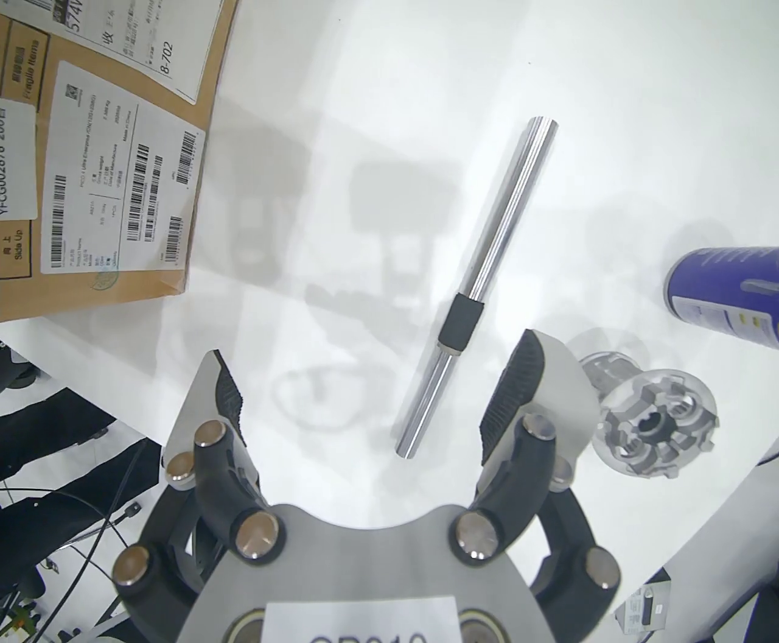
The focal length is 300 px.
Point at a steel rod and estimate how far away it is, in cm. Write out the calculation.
Location: (479, 270)
Opposite edges: (404, 458), (546, 118)
Size in the image = √((546 - 404)² + (458 - 118)²) = 368 px
Real size ≈ 23.0 cm
Depth = focal length × real size / size in the image = 300 × 23.0 / 368 = 18.8 cm
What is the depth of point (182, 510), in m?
0.07
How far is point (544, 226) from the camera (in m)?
0.17
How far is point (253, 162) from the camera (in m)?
0.20
